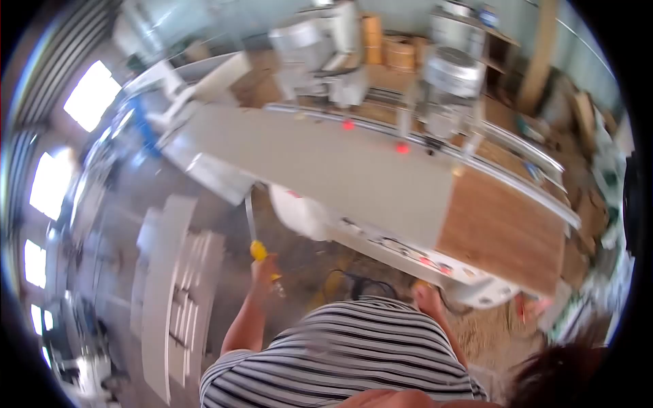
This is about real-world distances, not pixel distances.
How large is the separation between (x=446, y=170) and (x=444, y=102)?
0.308m

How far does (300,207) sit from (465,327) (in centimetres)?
131.6

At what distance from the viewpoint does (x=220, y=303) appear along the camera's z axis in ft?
4.392

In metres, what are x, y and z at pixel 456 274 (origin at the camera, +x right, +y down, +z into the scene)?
(0.527, 0.277, 0.659)

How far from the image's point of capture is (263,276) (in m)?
0.518

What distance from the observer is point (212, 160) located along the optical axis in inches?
47.48

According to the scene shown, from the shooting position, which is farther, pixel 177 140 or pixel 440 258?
pixel 177 140

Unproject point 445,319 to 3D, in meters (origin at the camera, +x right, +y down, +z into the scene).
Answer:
(0.819, 0.765, 1.049)

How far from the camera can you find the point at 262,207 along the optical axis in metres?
1.602

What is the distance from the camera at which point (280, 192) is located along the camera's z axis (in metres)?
0.895

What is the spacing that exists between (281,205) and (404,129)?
610mm

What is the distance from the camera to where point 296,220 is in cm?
96.9

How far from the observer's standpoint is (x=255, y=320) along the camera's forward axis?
16.67 inches

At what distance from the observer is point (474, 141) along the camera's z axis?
1.605ft

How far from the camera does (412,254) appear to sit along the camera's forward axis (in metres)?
0.735

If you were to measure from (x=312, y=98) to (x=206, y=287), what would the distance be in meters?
1.299

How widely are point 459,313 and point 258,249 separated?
1.317 meters

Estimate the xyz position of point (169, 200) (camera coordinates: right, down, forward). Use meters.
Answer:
(-1.132, -0.024, 1.241)

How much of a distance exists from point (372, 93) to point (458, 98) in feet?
1.890
